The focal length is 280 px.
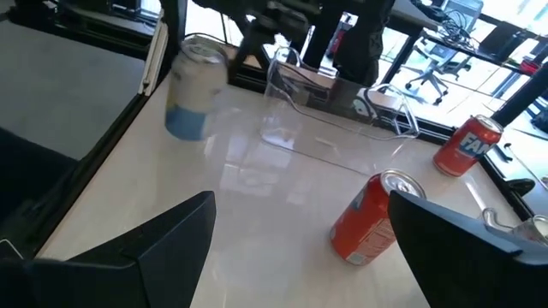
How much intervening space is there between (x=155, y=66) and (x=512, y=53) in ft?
9.893

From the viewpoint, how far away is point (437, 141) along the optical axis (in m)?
0.656

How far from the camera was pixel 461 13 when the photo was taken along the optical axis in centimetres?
238.6

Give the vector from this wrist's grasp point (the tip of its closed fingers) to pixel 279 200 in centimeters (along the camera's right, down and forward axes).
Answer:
(-0.9, 4.7, 28.4)

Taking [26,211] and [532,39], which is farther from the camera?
[532,39]

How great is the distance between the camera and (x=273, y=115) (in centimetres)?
45.0

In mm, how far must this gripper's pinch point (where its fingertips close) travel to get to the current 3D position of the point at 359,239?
237

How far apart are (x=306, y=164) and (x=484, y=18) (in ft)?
9.253

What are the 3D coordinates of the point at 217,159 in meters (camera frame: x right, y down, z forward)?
(-0.092, 0.007, 0.414)

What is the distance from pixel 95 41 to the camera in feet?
1.734

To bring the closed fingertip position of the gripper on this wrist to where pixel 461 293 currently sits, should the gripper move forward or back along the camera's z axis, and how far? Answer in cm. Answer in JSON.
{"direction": "back", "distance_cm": 3.9}

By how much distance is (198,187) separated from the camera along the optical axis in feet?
1.210

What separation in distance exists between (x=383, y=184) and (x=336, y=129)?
20.0 cm

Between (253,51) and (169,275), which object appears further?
(253,51)

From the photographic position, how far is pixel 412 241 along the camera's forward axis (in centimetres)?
9.0

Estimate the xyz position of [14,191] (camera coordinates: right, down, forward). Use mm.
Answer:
(-266, 37, 276)

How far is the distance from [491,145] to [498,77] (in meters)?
3.409

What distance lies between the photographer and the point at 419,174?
54.6 centimetres

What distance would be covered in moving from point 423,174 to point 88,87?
0.624m

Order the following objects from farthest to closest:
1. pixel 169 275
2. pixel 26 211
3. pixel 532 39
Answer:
pixel 532 39 → pixel 26 211 → pixel 169 275

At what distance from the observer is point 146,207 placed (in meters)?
0.327

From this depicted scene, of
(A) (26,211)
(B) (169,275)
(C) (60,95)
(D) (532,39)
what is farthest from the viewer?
(D) (532,39)

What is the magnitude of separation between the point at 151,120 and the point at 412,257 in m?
0.430

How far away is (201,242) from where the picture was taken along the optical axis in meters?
0.091

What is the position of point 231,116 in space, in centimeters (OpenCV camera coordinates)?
(-8.5, -6.8, 50.0)

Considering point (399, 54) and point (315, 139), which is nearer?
point (315, 139)

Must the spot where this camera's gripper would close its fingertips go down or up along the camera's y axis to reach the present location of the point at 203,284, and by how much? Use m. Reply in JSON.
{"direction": "down", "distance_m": 0.115}
